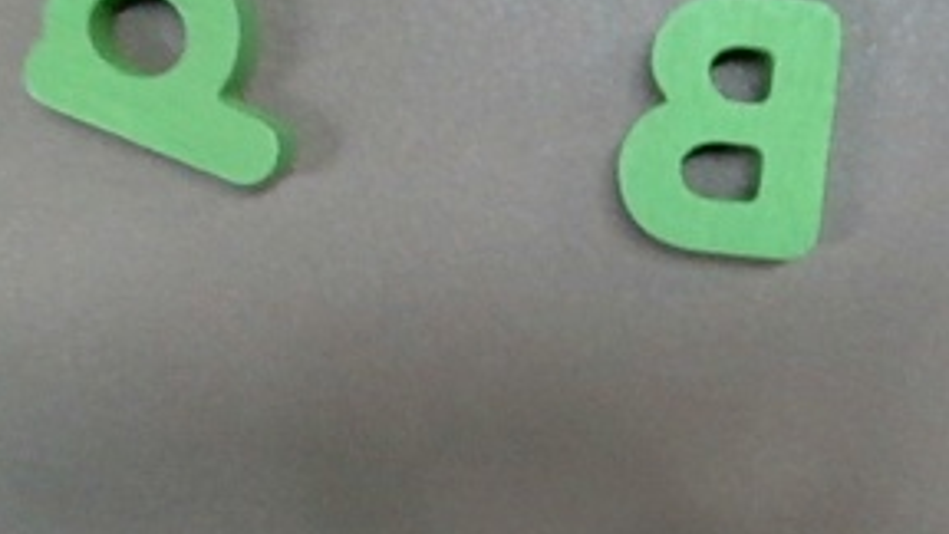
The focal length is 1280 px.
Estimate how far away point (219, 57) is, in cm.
15.1
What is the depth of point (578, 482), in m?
0.16
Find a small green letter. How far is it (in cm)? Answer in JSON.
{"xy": [785, 31], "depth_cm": 14.9}
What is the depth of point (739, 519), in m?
0.16
